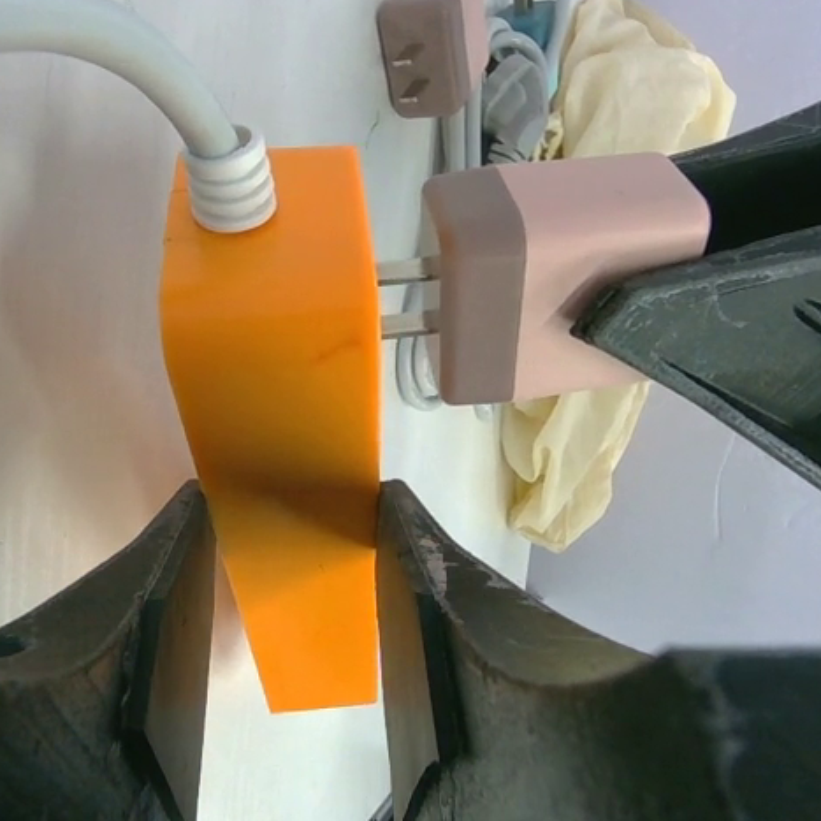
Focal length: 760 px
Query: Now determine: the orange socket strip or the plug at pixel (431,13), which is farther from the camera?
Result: the plug
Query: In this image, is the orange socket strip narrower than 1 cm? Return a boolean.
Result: false
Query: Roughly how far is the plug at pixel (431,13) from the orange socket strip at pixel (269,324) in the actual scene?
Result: 20.5 cm
